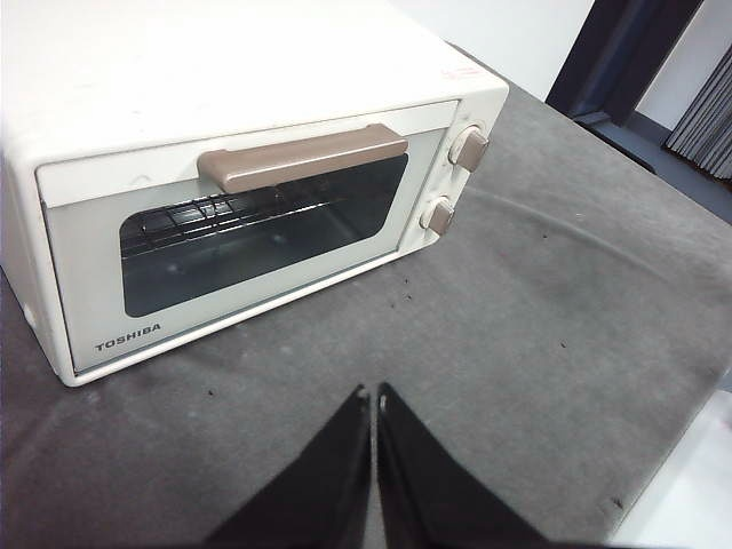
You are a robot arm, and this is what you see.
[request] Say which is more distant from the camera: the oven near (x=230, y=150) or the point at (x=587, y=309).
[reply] The point at (x=587, y=309)
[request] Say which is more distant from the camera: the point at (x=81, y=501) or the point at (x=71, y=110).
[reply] The point at (x=81, y=501)
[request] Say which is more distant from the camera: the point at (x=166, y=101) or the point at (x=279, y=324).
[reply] The point at (x=279, y=324)
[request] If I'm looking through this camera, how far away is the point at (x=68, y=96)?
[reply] 25.3 cm
